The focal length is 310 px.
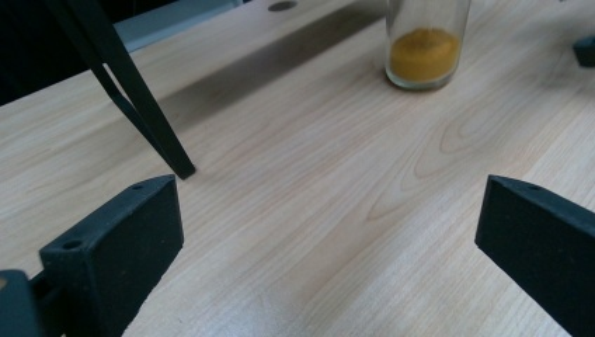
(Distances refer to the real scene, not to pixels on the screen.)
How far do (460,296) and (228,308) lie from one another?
0.13 metres

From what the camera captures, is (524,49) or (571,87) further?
(524,49)

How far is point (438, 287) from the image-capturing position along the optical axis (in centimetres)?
17.2

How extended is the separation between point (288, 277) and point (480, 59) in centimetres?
31.3

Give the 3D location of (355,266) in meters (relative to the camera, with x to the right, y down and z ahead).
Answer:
(0.036, 0.060, 0.190)

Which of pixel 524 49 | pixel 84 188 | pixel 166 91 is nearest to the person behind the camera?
pixel 84 188

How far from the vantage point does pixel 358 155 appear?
0.26m

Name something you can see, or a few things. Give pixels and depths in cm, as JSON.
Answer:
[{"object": "jar", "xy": [427, 48], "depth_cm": 29.5}]

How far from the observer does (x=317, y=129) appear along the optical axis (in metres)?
0.29

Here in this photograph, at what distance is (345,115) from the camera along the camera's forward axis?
301mm

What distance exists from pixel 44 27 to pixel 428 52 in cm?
187.0

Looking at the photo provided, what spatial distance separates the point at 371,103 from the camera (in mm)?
310

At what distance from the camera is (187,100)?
37.9cm

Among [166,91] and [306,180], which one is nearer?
[306,180]

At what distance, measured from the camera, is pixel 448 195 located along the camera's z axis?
0.703 feet

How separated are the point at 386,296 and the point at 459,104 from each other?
0.20 m

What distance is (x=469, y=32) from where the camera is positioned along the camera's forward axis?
0.38m

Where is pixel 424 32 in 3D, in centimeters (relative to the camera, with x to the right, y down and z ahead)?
(12.1, -13.0, 28.9)
